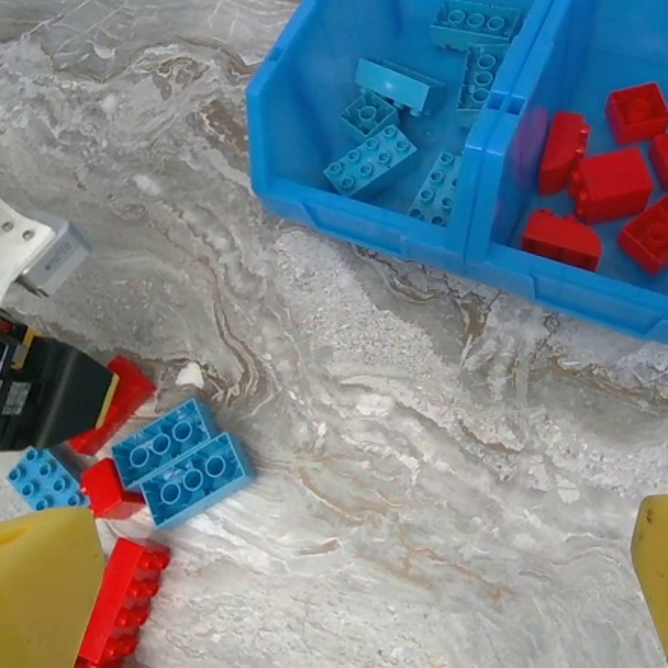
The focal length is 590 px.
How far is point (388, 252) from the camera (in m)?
0.392
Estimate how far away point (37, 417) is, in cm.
32.7
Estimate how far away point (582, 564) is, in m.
0.322
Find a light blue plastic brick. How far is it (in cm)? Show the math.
Location: (200, 479)
Edge pixels: (151, 509), (245, 453)
Span in the image = √((245 − 151)² + (509 − 453)²) = 109 px
Actual span ≈ 6.8 cm
Depth = focal length × actual span / span in the image = 590 × 6.8 / 109 = 36.8 cm
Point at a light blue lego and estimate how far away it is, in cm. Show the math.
Location: (385, 156)
Edge pixels: (359, 146), (387, 185)
Span in the image = √((387 − 359)² + (185 − 146)²) = 48 px
Actual span ≈ 3.6 cm
Depth = focal length × actual span / span in the image = 590 × 3.6 / 48 = 44.2 cm
